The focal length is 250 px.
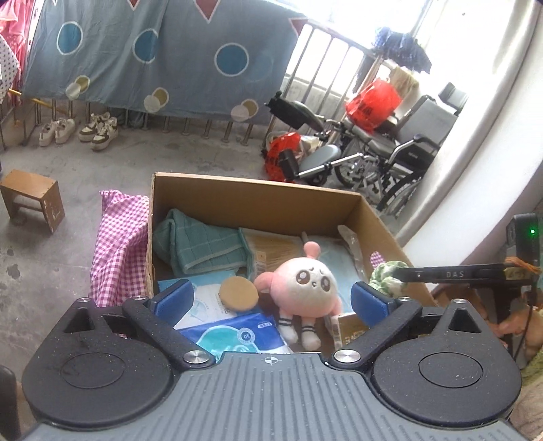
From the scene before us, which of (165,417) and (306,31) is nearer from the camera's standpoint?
(165,417)

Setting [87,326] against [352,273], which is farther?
[352,273]

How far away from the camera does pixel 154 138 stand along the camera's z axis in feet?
4.728

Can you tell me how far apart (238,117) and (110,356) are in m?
1.704

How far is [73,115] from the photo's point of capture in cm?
121.1

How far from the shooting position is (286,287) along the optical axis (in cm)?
32.6

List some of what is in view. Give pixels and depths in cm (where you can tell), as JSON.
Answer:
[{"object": "teal towel", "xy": [197, 244], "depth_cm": 34.5}, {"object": "small wooden stool", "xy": [32, 196]}, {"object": "open cardboard box", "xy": [255, 185], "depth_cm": 36.7}, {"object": "blue packet", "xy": [237, 333], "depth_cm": 27.2}, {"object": "hanging blue sheet", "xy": [152, 51], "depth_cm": 109.1}, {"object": "wheelchair", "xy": [390, 152], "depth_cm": 113.9}]

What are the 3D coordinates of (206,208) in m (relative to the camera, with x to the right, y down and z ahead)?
(-0.096, -0.023, 0.361)

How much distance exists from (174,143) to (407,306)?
1.632 metres

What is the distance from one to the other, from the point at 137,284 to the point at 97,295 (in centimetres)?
6.3

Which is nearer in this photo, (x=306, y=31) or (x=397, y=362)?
(x=397, y=362)

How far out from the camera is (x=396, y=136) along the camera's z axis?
149.5cm

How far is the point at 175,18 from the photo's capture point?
3.287 ft

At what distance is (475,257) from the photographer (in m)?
0.859

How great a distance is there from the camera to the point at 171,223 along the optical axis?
31.4 cm

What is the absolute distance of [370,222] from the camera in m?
0.448

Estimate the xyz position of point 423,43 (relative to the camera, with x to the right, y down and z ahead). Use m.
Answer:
(1.290, -1.548, 1.477)

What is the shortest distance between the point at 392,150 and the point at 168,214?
1.204 m
